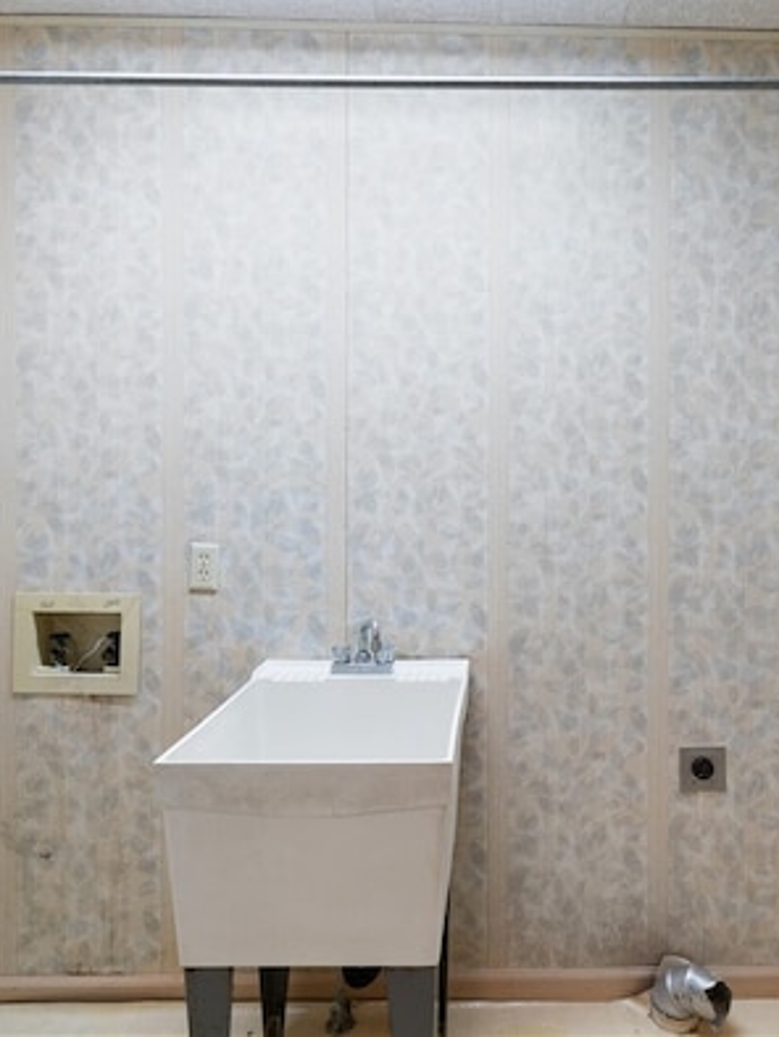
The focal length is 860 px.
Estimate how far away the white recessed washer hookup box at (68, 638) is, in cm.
218.9
